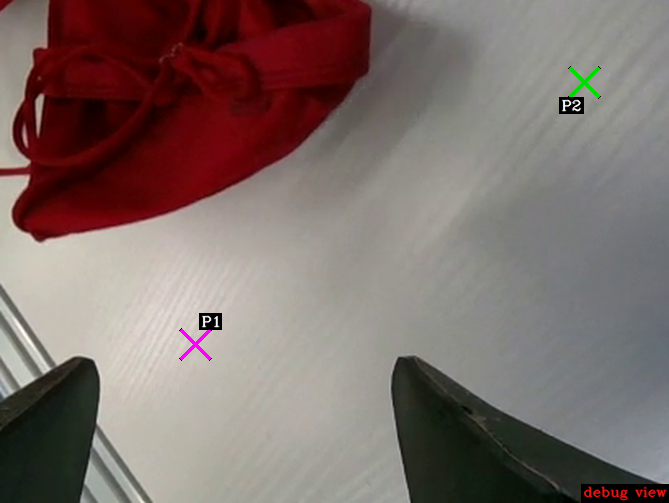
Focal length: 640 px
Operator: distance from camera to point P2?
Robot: roughly 18.4 centimeters
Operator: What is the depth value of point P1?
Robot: roughly 28.9 centimeters
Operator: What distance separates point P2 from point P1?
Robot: roughly 19.0 centimeters
